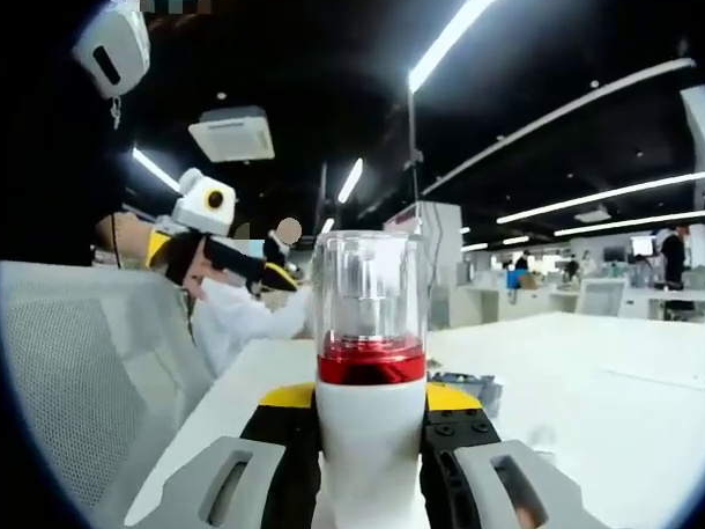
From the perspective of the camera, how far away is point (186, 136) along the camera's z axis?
2.49m

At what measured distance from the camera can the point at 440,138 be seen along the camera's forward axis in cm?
297.6

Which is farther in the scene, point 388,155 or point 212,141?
point 212,141

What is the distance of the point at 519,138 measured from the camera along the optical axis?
2.43 metres

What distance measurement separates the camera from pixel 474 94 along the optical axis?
78.09 inches

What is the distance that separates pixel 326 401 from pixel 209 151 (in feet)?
11.45

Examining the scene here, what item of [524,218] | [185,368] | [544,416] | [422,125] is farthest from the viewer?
[524,218]

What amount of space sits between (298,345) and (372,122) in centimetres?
291.7

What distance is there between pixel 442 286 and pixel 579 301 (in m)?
3.04

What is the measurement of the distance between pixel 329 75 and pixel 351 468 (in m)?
2.70

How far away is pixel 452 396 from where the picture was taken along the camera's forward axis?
85 millimetres

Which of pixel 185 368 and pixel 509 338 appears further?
pixel 509 338

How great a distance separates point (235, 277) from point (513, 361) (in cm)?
47.1

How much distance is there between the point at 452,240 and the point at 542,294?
2.92 meters

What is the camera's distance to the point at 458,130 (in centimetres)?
270.9

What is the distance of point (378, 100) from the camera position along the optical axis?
2.27 m

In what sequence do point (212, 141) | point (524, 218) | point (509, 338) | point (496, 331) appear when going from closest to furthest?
1. point (509, 338)
2. point (496, 331)
3. point (212, 141)
4. point (524, 218)

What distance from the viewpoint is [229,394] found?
0.26 m

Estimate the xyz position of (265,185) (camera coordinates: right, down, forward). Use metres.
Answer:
(-1.687, -1.505, 4.316)

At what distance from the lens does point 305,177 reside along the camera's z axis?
13.422 ft

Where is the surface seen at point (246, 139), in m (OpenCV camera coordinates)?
(-1.299, -1.504, 2.479)

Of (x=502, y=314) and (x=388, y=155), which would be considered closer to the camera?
(x=388, y=155)

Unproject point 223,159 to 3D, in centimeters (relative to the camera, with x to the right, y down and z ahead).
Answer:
(-181.5, -146.4, 283.9)
